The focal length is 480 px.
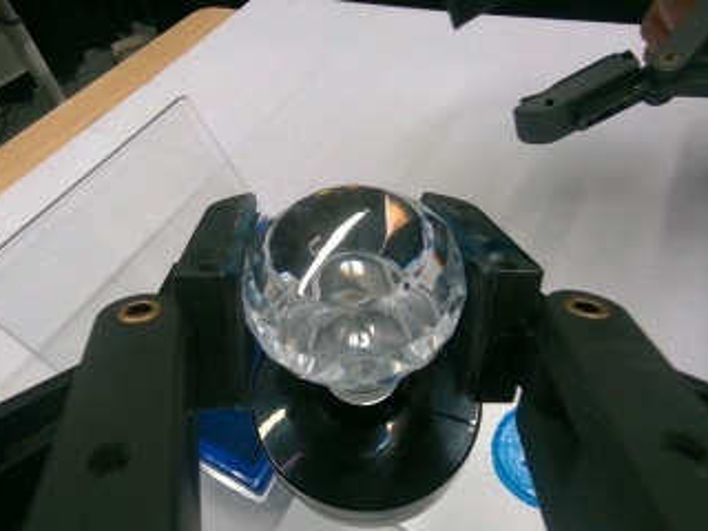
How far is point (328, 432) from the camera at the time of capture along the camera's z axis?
0.100m

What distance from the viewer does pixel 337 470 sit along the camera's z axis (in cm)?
9.7

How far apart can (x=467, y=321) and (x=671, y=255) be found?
230 millimetres

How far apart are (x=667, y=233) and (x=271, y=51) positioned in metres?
0.359

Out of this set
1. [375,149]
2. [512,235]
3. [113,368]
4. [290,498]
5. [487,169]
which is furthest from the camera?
[375,149]

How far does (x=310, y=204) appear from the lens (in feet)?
0.326

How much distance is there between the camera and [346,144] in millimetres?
352

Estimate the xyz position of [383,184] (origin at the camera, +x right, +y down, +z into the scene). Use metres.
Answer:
(0.019, -0.053, 0.320)

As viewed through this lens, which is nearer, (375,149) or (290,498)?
(290,498)

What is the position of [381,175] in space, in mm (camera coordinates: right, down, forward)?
(18, -60, 326)

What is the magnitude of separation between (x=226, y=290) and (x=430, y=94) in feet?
1.142

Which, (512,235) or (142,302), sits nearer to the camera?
(142,302)

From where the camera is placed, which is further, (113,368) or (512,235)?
(512,235)

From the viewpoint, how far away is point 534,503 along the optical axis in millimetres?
192

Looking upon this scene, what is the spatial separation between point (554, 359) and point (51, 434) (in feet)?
0.250

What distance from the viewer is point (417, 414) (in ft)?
0.338

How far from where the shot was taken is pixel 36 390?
0.070m

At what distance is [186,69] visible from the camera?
44.5 centimetres

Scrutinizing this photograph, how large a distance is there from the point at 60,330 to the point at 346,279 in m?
0.176

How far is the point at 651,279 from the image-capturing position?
260mm

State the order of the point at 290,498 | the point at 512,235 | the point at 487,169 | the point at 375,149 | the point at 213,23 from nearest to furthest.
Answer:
the point at 290,498 < the point at 512,235 < the point at 487,169 < the point at 375,149 < the point at 213,23

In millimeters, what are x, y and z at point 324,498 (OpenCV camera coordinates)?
(-6, 46, 95)

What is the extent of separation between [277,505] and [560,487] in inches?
6.10
